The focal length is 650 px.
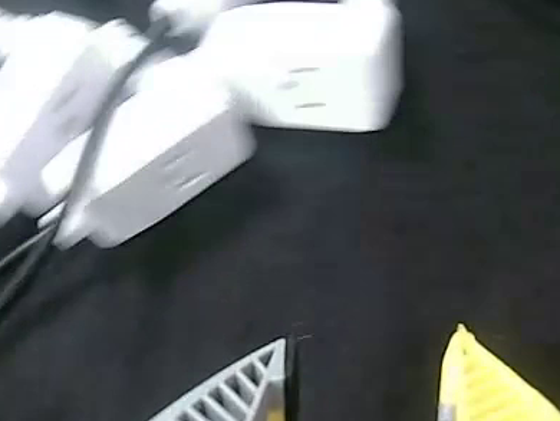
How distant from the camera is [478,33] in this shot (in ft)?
0.676

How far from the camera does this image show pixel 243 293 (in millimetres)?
185

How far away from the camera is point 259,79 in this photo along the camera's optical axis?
0.600 ft

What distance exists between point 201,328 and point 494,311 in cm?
8.0

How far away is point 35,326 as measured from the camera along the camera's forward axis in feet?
0.636

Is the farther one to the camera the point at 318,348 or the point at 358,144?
the point at 358,144

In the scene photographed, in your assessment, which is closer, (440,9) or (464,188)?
(464,188)

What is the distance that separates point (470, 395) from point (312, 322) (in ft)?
0.241

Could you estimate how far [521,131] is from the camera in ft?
0.620

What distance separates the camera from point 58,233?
0.599 ft

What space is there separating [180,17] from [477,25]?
0.093 m

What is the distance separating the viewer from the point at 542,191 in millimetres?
180

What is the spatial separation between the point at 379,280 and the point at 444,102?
0.197 ft

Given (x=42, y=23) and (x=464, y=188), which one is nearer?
(x=464, y=188)

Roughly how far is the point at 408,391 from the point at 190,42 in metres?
0.123

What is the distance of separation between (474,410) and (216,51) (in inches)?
4.91

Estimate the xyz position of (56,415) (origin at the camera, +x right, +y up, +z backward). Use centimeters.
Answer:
(-6.1, -5.6, -18.2)

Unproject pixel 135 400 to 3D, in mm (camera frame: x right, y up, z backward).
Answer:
(-39, -52, -179)

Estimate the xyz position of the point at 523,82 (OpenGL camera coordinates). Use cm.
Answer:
(7.3, 3.9, -19.6)

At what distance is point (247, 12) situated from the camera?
0.631ft

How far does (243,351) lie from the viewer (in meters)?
0.178
